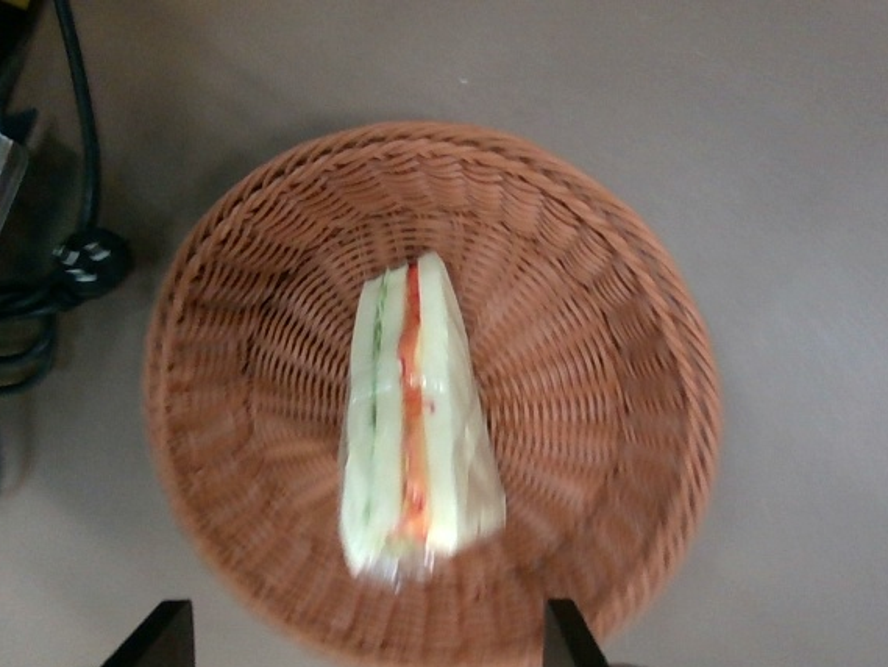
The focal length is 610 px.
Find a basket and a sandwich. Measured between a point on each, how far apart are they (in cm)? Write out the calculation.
Basket: pixel (606, 360), depth ≈ 31.9 cm
Sandwich: pixel (411, 422), depth ≈ 28.2 cm
Gap across the image ≈ 10.5 cm
Depth gap = 31.9 - 28.2 = 3.7 cm
Total distance = sqrt(gap across the image^2 + depth gap^2) = sqrt(10.5^2 + 3.7^2) = 11.1 cm
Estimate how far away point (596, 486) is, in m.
0.332
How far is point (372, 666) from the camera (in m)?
0.331
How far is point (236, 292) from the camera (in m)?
0.317
